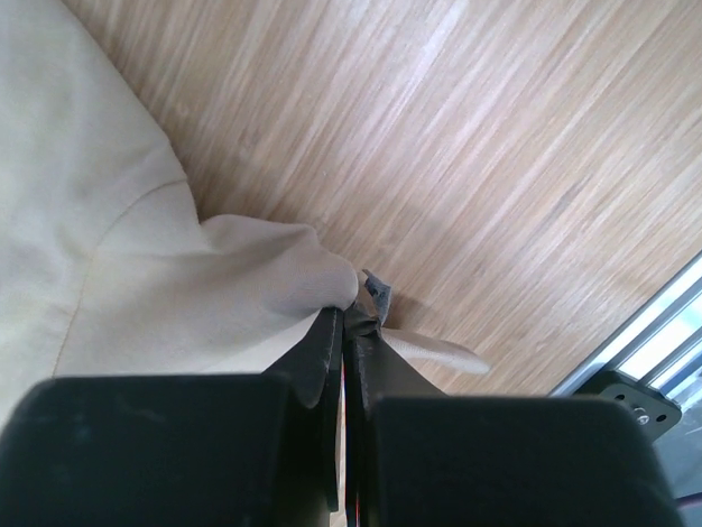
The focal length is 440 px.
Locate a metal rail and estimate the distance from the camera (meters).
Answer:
(665, 331), 0.232 meters

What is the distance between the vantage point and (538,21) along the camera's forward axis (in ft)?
0.488

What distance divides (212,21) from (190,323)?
10.8 cm

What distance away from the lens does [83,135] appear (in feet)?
0.478

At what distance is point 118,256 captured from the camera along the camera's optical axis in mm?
168

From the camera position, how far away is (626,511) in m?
0.029

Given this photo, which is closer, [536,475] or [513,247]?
[536,475]

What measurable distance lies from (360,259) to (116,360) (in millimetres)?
113

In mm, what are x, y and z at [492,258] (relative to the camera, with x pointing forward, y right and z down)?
(195, 63, -2)

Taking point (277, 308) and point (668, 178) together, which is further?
point (668, 178)

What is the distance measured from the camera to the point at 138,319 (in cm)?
17.8

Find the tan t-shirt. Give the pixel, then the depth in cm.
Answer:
[94, 251], 16.8 cm

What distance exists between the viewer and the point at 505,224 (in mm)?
187

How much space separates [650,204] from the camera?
191mm

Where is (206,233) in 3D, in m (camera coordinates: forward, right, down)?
(0.165, -0.054, -0.011)

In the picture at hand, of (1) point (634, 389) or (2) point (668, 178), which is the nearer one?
(2) point (668, 178)

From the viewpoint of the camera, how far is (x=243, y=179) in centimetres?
16.4

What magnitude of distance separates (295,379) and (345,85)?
4.27 inches

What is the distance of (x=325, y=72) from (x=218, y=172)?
0.053 m
